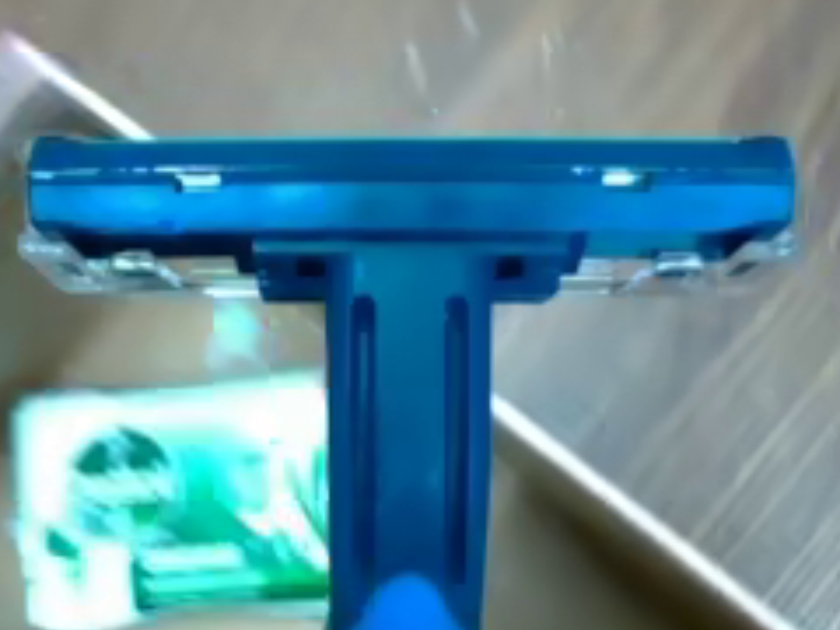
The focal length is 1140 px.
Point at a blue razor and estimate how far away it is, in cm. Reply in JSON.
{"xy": [411, 215], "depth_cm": 7.7}
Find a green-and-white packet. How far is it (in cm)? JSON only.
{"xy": [166, 502], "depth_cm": 26.2}
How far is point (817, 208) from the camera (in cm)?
27.7
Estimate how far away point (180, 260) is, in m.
0.084
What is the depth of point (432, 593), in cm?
7.9
